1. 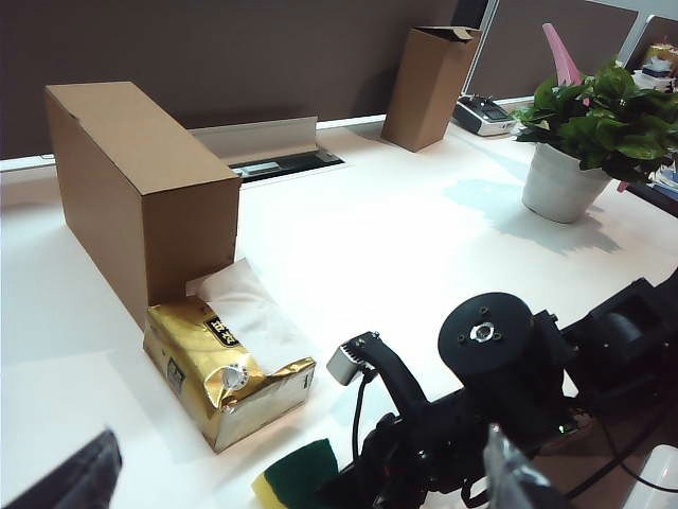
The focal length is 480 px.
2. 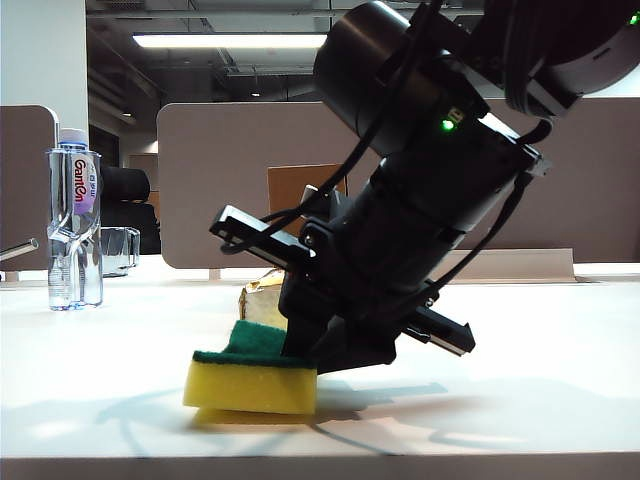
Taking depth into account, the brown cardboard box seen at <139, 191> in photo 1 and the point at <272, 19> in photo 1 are 542 millimeters apart.
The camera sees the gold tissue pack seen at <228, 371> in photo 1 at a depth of 400 millimeters.
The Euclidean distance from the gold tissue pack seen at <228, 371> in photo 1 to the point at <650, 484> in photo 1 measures 437 millimeters.
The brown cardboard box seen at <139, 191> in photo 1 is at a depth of 384 millimeters.
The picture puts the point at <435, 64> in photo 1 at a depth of 978 millimeters.
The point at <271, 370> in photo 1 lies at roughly 412 millimeters from the camera.
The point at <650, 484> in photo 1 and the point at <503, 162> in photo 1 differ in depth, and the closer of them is the point at <650, 484> in photo 1.
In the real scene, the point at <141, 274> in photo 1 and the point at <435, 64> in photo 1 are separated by 768 millimeters, point to point.
